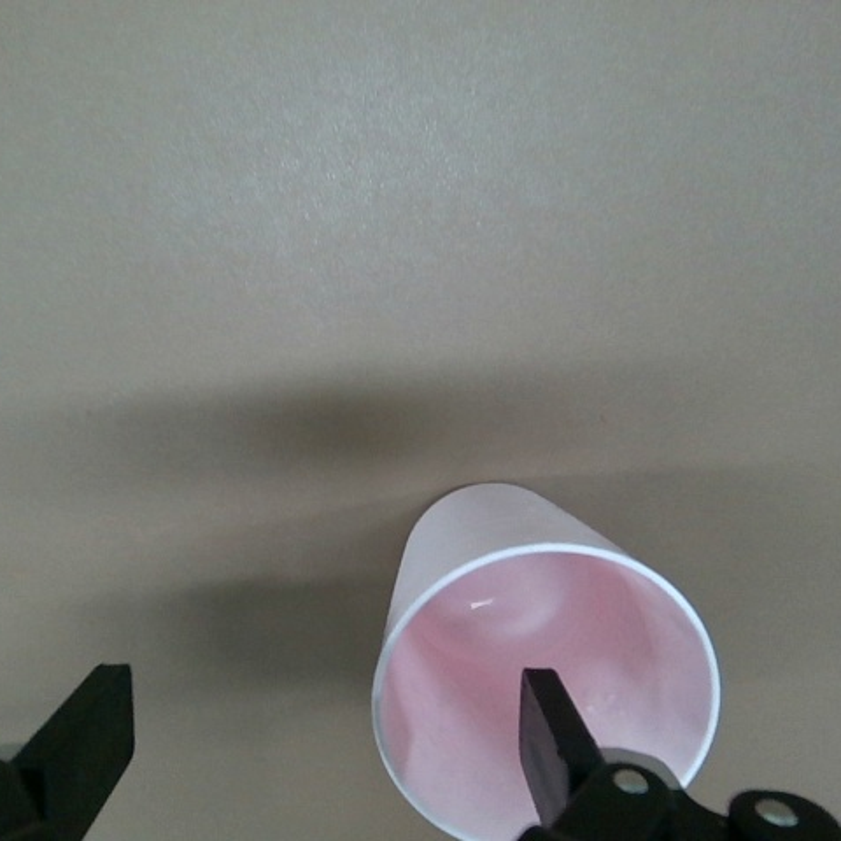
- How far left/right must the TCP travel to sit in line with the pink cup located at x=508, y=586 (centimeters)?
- Right by 6 cm.
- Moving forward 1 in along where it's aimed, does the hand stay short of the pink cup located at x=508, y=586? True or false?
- True.
